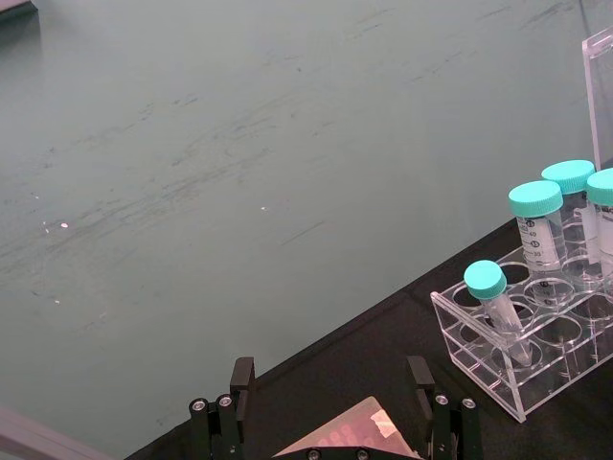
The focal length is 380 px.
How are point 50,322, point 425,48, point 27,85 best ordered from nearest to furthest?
point 27,85
point 50,322
point 425,48

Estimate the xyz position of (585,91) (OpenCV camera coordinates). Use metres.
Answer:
(0.700, -0.335, 0.942)

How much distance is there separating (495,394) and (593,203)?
7.98 inches

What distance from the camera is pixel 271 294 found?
778mm

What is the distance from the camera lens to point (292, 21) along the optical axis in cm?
69.1

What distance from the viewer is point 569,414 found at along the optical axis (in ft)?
1.105

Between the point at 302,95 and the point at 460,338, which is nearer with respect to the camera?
the point at 460,338

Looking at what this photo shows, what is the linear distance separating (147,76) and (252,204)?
28.5 centimetres

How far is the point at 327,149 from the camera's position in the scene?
76.0 centimetres

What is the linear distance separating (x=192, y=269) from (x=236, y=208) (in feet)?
0.467

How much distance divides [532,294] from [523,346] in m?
0.049

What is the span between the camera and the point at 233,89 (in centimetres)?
68.2

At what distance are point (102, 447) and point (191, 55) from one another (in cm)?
74.4

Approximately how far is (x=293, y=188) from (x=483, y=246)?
0.361m

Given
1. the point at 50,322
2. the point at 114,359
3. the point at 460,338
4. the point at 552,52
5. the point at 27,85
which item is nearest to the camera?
the point at 460,338

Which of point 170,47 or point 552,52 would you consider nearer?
point 170,47

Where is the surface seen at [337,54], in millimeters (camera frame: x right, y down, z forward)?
(57, -329, 728)

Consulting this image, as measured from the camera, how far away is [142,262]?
0.680 metres

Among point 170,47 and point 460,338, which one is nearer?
point 460,338

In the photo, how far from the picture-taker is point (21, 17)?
1.881ft

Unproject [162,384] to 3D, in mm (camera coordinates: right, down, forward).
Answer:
(-284, 311, 729)

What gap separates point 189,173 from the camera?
0.684 metres

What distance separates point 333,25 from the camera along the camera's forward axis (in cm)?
71.5
